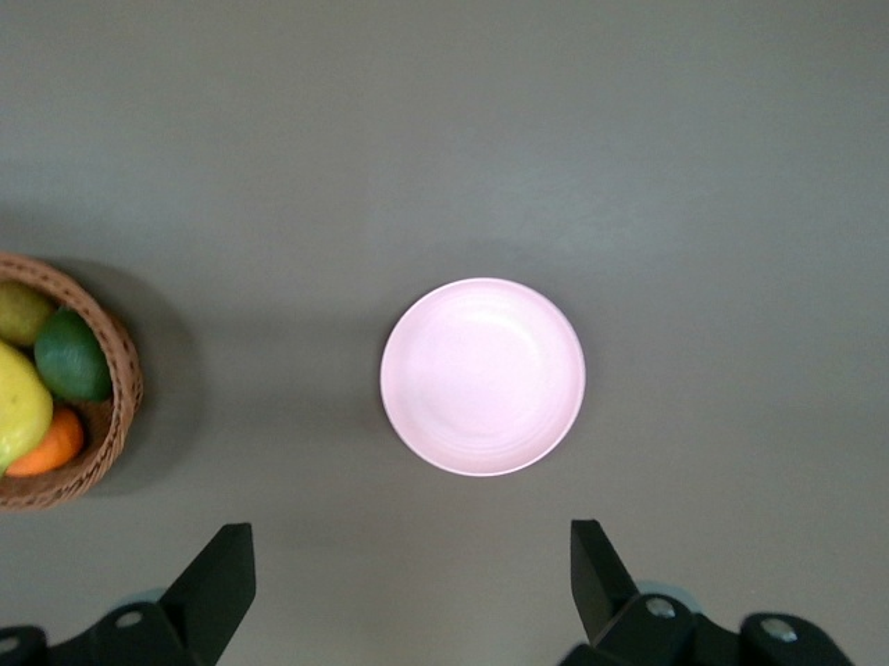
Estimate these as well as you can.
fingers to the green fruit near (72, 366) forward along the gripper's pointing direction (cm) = 31.4
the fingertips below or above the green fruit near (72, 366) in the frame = below
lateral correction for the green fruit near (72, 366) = left
